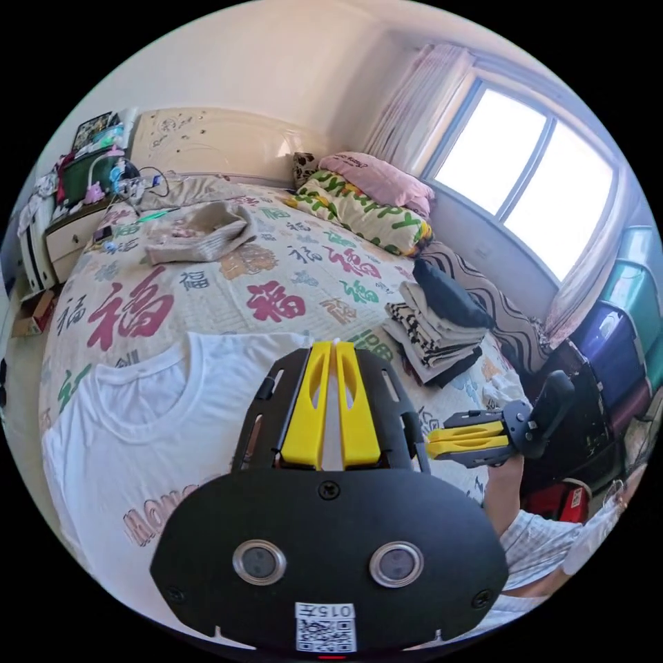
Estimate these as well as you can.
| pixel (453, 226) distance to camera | 113.5 centimetres |
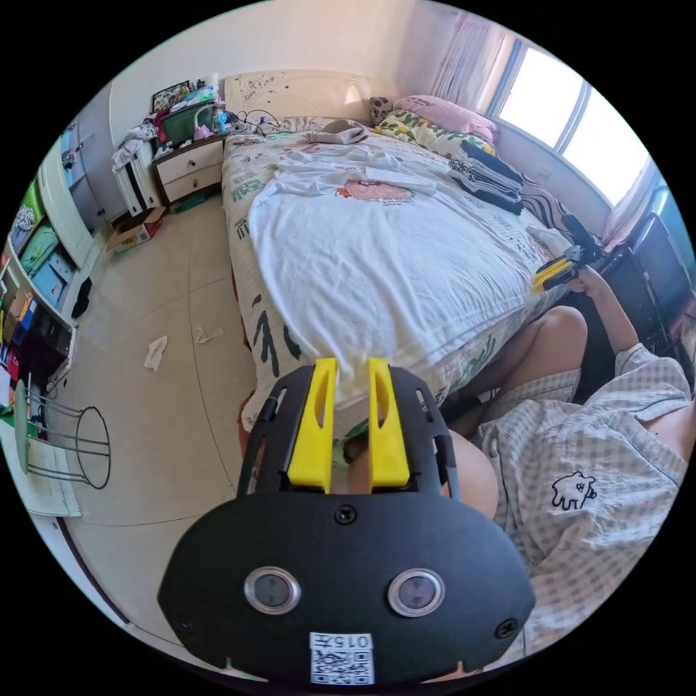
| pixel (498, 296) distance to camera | 29.2 centimetres |
